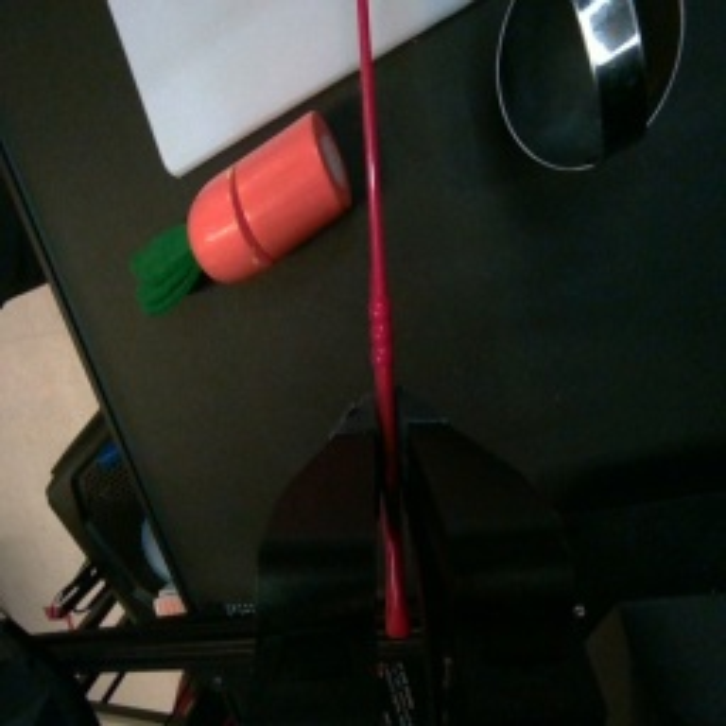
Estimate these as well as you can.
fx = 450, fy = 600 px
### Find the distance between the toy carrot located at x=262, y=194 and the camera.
Close to 0.184 m.

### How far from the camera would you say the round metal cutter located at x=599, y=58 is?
0.109 m from the camera.

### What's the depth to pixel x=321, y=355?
It's about 0.233 m away.

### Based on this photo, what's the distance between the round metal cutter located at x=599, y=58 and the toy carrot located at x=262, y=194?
About 0.126 m.

